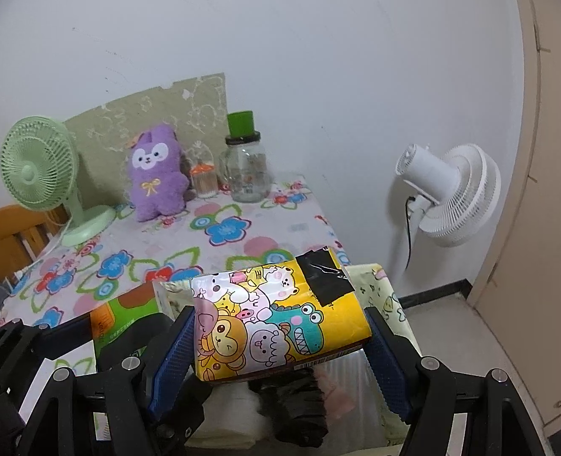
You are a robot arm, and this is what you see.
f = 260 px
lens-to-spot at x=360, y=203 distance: 76 cm
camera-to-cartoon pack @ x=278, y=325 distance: 10 cm
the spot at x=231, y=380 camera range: 9 cm
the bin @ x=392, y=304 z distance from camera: 17 cm
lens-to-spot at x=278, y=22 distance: 48 cm
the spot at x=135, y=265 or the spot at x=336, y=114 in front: the spot at x=135, y=265
